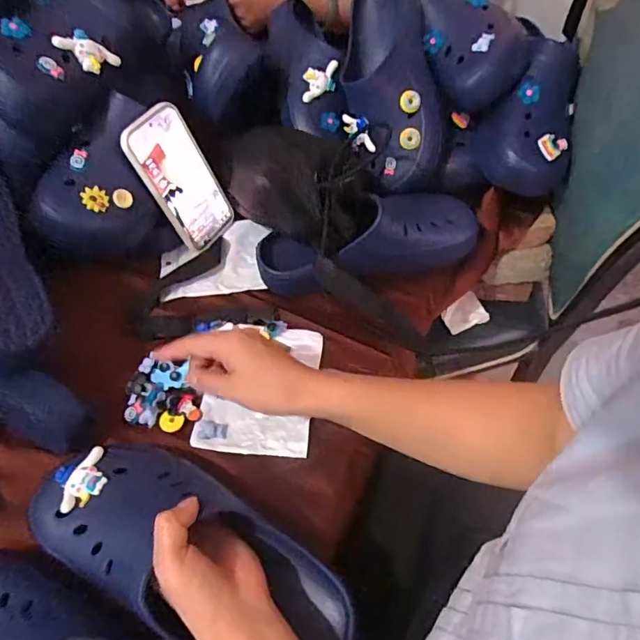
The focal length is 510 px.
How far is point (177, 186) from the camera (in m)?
0.600
